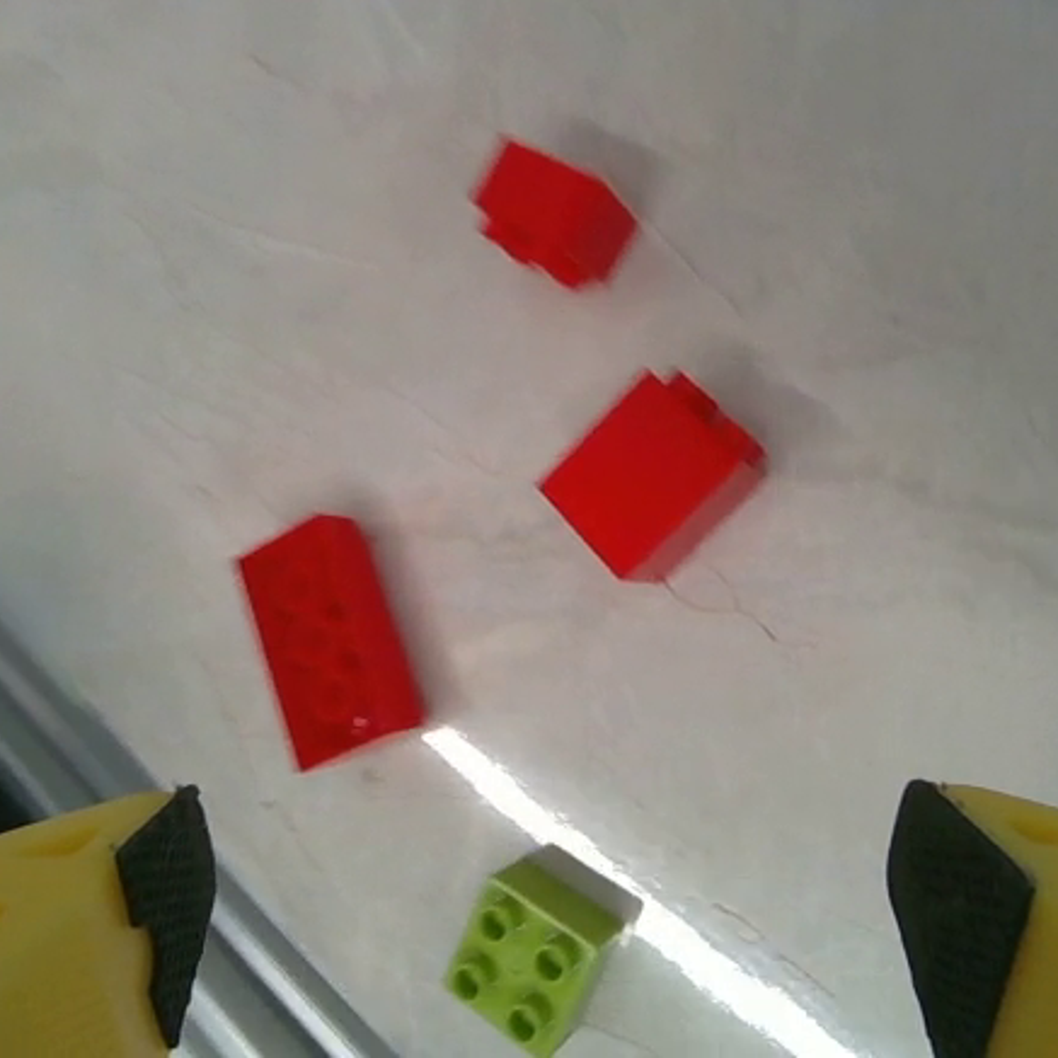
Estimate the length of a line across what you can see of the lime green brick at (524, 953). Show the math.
Physical size ≈ 3.2 cm
Endpoints: (470, 919), (589, 994)
Apparent size = √((589 - 470)² + (994 - 919)²) = 141 px
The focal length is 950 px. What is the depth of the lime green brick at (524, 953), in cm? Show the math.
Distance from the camera = focal length × physical size / apparent size = 950 × 3.2 / 141 = 21.6 cm
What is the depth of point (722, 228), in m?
0.247
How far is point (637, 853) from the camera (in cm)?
23.7
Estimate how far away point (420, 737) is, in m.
0.266
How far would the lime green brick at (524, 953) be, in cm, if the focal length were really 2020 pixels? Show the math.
Distance from the camera = focal length × physical size / apparent size = 2020 × 3.2 / 141 = 45.8 cm
